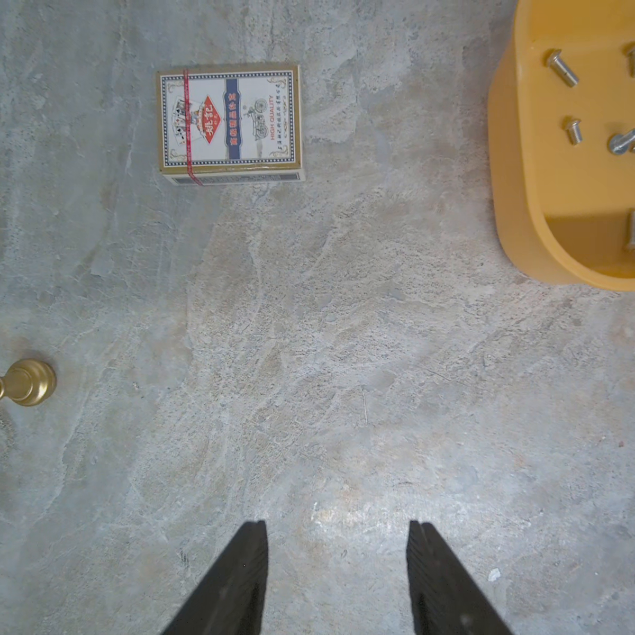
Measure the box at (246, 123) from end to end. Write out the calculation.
Real size ≈ 8.4 cm
Edge pixels: (160, 128), (300, 121)
Apparent size = √((300 − 160)² + (128 − 121)²) = 140 px
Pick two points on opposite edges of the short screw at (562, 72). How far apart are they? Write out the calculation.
Real size ≈ 2.3 cm
Edge pixels: (551, 53), (571, 87)
Apparent size = √((571 − 551)² + (87 − 53)²) = 39 px
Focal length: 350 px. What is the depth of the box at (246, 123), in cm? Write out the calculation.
Distance = focal length × real size / apparent size = 350 × 8.4 / 140 = 21.0 cm
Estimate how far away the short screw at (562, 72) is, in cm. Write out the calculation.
Distance = focal length × real size / apparent size = 350 × 2.3 / 39 = 20.6 cm
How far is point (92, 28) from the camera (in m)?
0.232
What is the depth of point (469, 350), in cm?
23.2
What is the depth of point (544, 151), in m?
0.224
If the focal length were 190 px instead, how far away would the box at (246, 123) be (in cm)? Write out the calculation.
Distance = focal length × real size / apparent size = 190 × 8.4 / 140 = 11.4 cm
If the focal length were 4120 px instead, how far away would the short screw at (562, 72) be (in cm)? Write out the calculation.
Distance = focal length × real size / apparent size = 4120 × 2.3 / 39 = 243.0 cm
